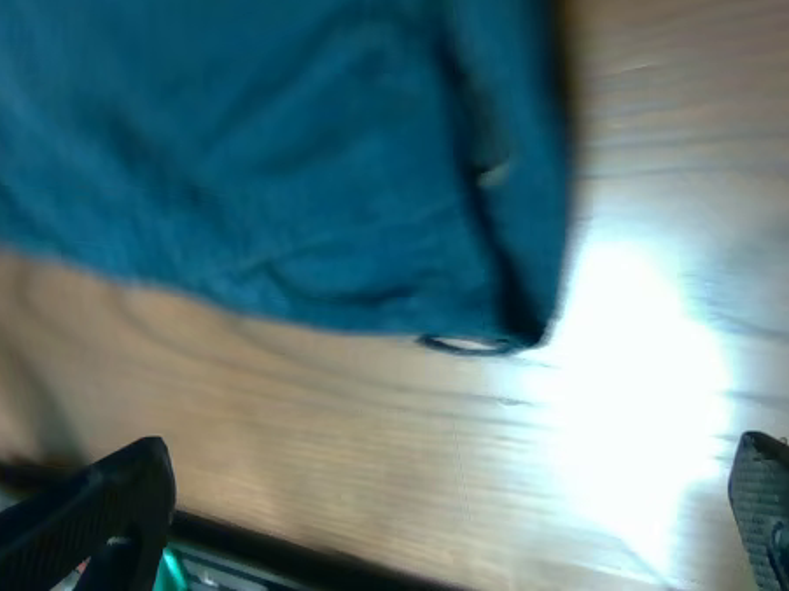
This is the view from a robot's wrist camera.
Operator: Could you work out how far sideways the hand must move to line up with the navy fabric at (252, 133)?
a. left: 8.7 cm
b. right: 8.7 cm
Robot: a. left: 8.7 cm
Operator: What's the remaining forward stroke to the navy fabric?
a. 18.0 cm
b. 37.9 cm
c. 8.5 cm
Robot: a. 18.0 cm
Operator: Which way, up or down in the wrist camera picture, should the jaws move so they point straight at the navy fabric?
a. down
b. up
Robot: b. up
